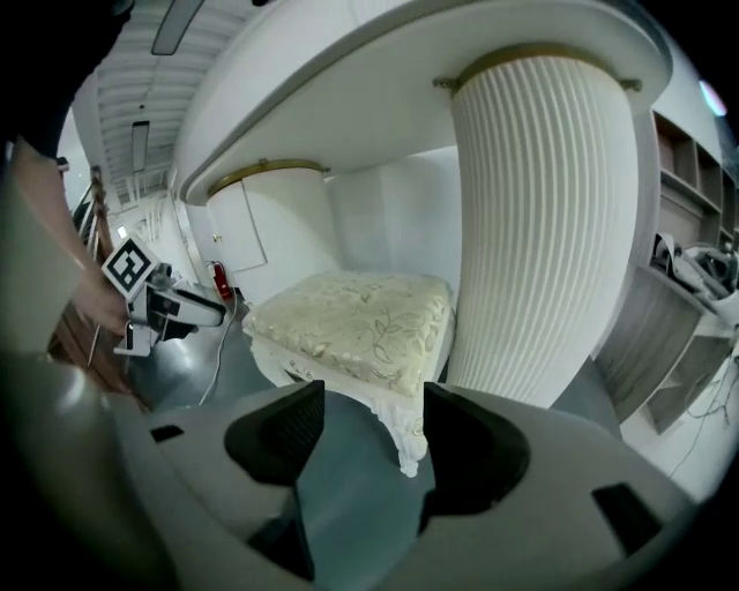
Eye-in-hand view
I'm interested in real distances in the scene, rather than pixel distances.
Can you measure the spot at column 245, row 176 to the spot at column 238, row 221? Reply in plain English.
0.118 m or so.

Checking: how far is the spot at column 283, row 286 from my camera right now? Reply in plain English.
The camera is 0.482 m from the spot at column 283, row 286.

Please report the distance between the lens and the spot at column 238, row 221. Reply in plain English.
0.375 m from the camera.

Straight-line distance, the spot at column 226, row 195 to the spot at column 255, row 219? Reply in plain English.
Around 0.107 m.

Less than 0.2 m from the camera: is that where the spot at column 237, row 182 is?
no

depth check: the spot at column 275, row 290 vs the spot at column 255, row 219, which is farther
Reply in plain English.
The spot at column 275, row 290, I'd say.

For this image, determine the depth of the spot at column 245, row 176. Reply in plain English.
0.334 m or so.

